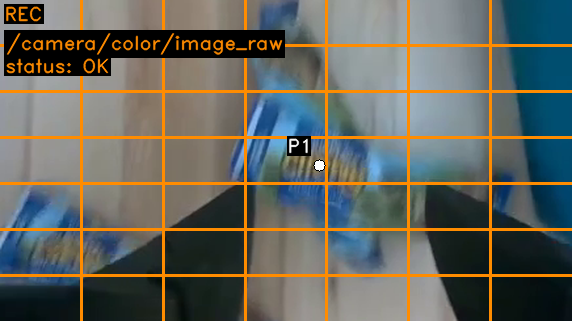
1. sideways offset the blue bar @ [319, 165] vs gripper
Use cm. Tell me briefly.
It's 0.3cm to the left.
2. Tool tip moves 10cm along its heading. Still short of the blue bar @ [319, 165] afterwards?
Nope
